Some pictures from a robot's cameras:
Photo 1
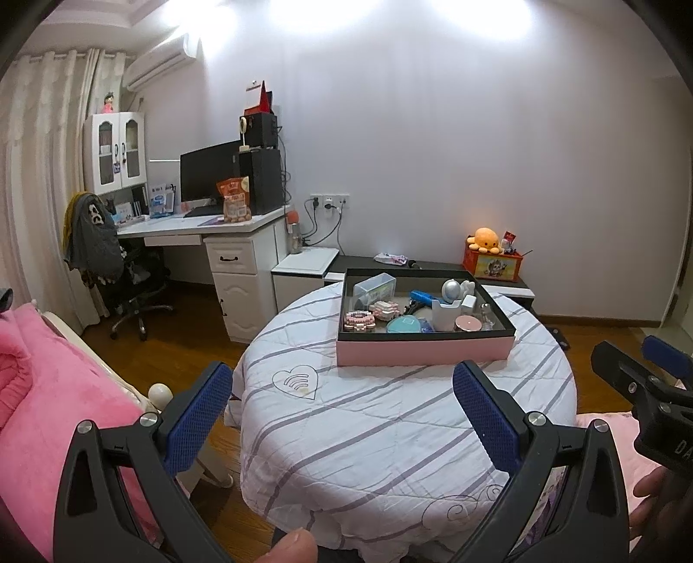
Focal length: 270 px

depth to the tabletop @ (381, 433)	0.27 m
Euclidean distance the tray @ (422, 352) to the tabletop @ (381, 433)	0.14 m
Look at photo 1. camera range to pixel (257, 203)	1.34 m
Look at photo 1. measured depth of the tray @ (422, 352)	0.37 m
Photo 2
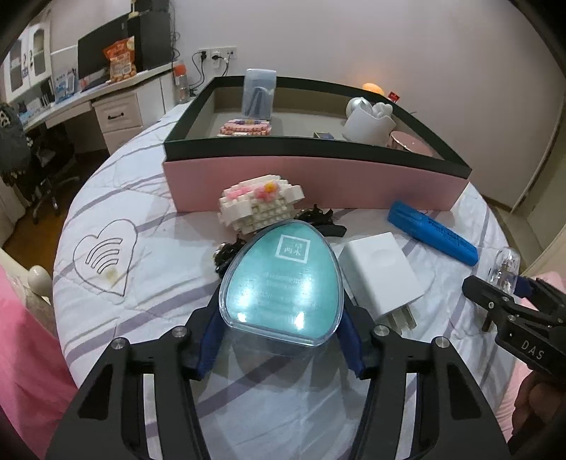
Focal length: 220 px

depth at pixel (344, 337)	0.09 m
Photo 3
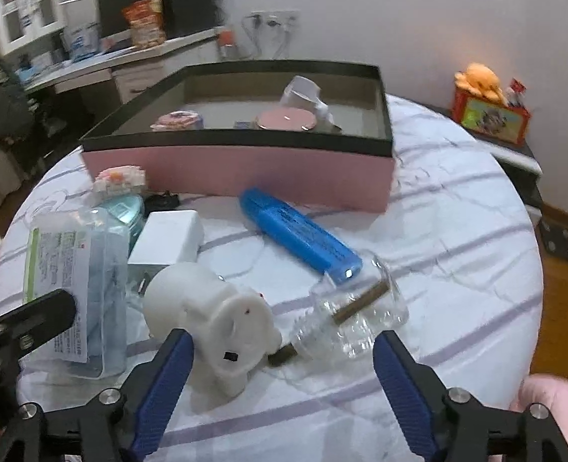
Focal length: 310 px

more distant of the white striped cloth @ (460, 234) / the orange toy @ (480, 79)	the orange toy
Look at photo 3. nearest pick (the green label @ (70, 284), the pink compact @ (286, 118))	the green label
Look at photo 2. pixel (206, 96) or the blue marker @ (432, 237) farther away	pixel (206, 96)
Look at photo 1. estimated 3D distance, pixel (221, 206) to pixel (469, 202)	1.57 m
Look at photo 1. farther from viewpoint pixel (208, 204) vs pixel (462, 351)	pixel (208, 204)
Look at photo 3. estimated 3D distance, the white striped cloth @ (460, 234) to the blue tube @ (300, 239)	0.12 m
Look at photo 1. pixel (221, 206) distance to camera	1.60 m
